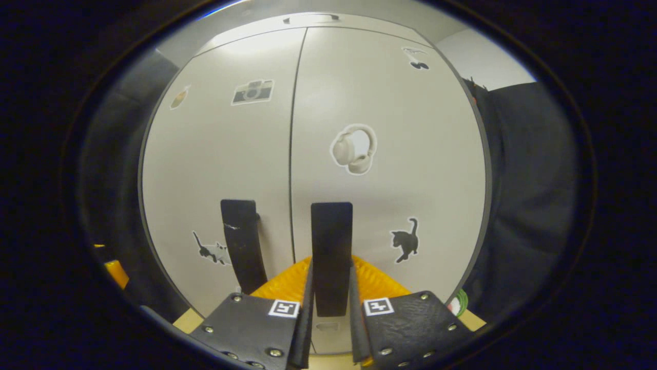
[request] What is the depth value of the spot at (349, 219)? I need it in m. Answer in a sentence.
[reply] The estimated depth of the spot at (349, 219) from the camera is 0.113 m.
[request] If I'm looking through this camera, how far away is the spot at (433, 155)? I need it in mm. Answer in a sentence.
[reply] The estimated depth of the spot at (433, 155) from the camera is 138 mm.
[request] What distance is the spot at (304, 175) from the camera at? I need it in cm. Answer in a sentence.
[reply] In this image, the depth of the spot at (304, 175) is roughly 13.4 cm.
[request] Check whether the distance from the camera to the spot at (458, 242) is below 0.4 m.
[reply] Yep
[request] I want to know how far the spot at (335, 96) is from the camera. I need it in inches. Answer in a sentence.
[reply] The spot at (335, 96) appears at a camera distance of 5.2 in.
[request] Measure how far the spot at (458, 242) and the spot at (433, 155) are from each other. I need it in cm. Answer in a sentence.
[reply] A string stretched from the spot at (458, 242) to the spot at (433, 155) would measure 12.4 cm.
